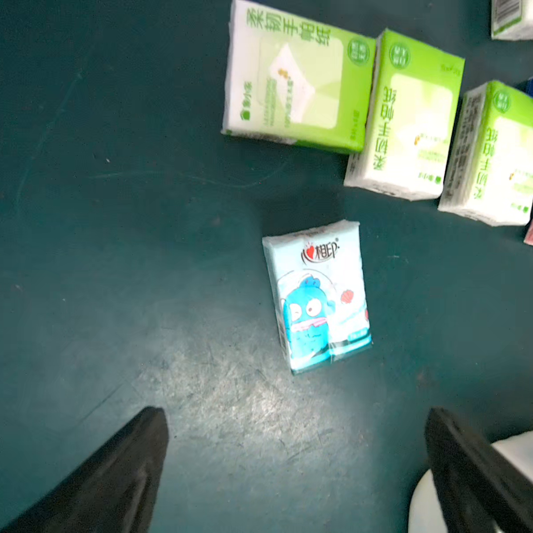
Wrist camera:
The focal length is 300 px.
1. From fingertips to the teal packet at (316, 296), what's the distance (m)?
0.073 m
